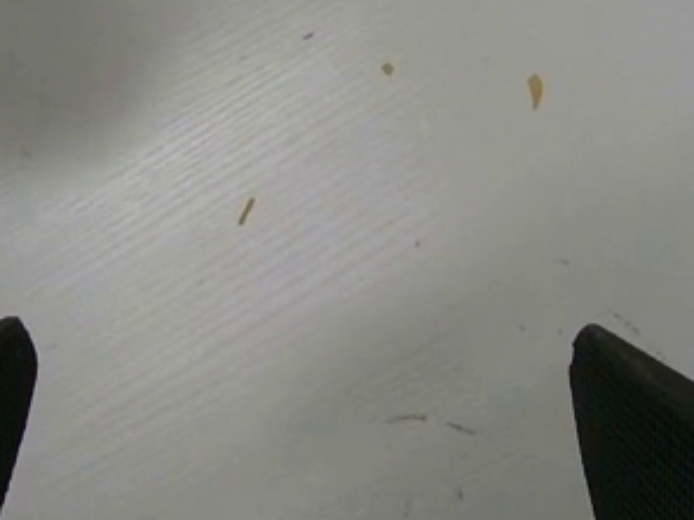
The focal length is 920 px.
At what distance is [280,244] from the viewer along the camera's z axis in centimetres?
37.5

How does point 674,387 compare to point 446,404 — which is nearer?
point 674,387

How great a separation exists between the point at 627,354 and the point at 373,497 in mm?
256

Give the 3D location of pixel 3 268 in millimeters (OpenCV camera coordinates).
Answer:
(-143, 3, 379)

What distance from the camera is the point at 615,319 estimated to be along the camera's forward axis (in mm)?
369

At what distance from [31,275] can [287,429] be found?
123 mm

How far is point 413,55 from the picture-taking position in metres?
0.377

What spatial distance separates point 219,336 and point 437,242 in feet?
0.316

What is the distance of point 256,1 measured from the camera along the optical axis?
380mm

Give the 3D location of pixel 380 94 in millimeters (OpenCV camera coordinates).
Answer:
(14, -68, 376)

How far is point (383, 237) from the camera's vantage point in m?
0.374

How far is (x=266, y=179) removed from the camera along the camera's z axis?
377 millimetres

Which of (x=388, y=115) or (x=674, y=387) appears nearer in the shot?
(x=674, y=387)

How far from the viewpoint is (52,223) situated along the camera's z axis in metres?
0.379

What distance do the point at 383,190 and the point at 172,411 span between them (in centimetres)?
12.4

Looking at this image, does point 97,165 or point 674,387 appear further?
point 97,165

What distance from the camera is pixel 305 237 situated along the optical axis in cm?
37.5

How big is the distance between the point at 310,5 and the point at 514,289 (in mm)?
144

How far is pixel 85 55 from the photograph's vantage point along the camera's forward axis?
0.382m

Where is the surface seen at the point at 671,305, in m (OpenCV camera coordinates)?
(0.130, 0.018, 0.368)

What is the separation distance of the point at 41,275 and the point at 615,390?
0.301m
